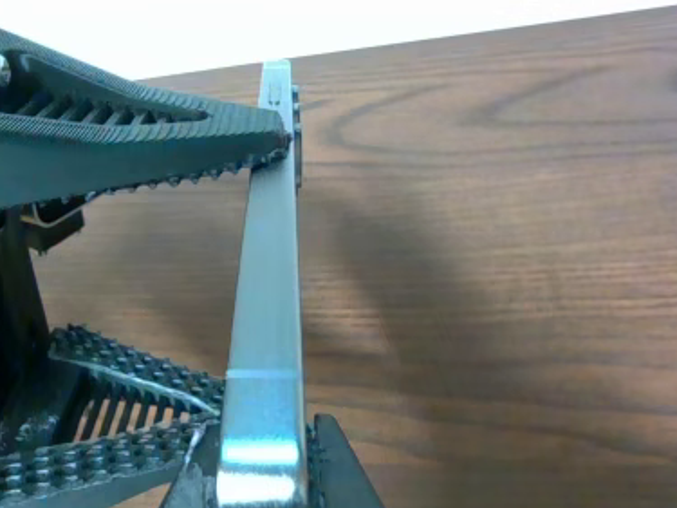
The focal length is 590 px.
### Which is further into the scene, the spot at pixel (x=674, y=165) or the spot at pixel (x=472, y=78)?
spot at pixel (x=472, y=78)

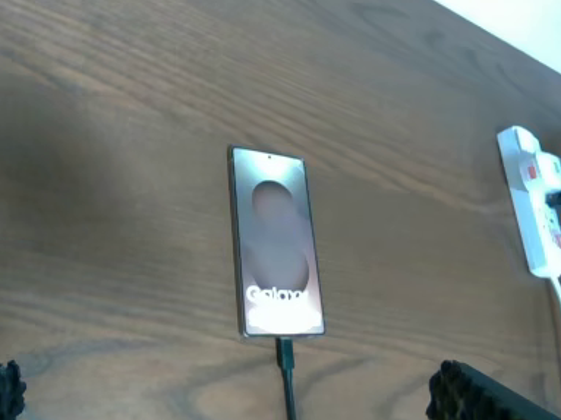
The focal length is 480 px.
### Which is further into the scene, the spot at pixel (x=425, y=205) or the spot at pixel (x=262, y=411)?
spot at pixel (x=425, y=205)

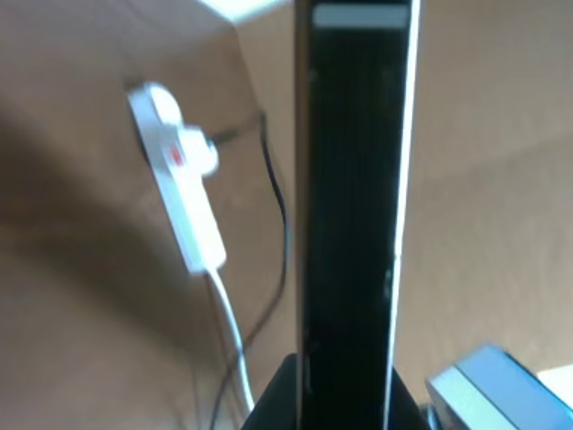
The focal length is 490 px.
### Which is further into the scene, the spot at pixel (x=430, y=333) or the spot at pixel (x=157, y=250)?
spot at pixel (x=430, y=333)

